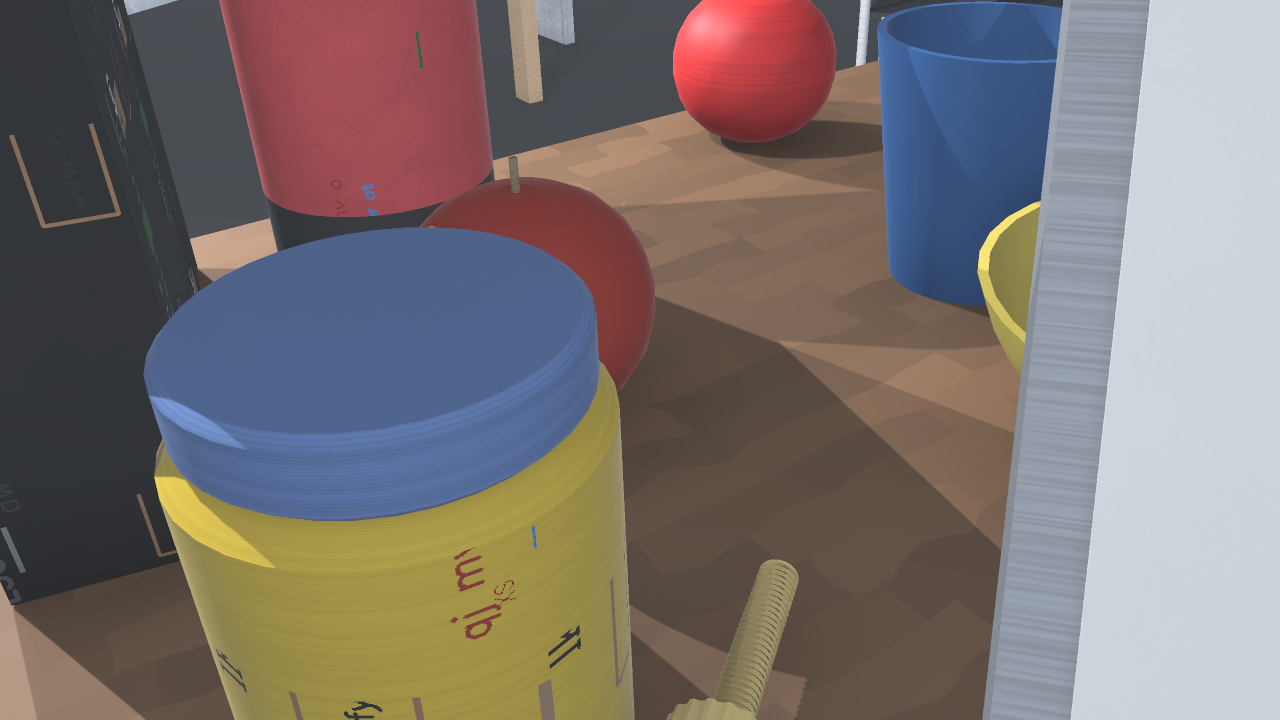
Q: I'm trying to tell which is farther from the camera, the cup located at column 961, row 133 or the jar located at column 399, row 482.
A: The cup
Q: In this picture, how far from the camera is the bolt located at column 749, row 649?
A: 22.7 cm
Q: Of point column 580, row 185 and point column 889, row 111, which sits deeper in the scene?
A: Point column 580, row 185
